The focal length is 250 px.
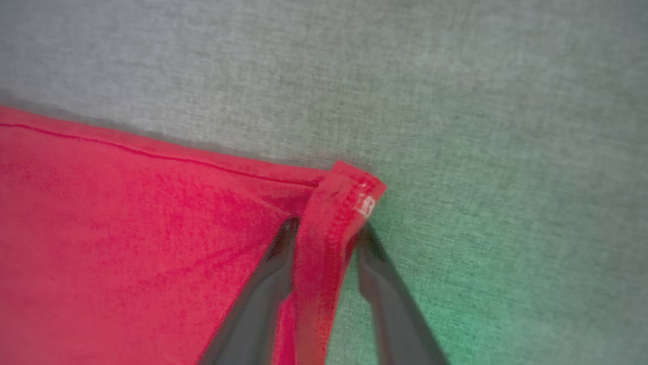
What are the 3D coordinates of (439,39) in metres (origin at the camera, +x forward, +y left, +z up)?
(0.077, -0.037, 0.045)

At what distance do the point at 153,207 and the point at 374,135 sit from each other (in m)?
0.085

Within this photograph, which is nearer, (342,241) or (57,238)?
(342,241)

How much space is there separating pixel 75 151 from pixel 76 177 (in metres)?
0.010

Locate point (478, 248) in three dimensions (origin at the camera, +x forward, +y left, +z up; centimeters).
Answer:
(8.1, -5.1, -2.1)

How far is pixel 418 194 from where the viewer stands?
0.082m

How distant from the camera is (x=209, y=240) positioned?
9.2 centimetres

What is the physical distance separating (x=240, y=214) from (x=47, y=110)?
0.099 metres

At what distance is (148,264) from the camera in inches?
3.83

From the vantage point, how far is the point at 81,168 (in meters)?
0.095

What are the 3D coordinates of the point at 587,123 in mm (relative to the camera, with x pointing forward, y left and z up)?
(73, -82, 19)

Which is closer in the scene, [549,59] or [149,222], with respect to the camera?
[549,59]

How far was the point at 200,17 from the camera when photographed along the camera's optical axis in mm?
86

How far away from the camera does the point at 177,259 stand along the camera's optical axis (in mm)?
95

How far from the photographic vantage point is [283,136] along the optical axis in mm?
86

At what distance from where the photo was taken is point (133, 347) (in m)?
0.104

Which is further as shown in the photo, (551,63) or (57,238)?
(57,238)

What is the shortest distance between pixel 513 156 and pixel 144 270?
0.139 metres

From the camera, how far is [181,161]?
89 mm

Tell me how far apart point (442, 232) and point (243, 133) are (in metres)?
0.076

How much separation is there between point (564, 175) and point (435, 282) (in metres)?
0.053
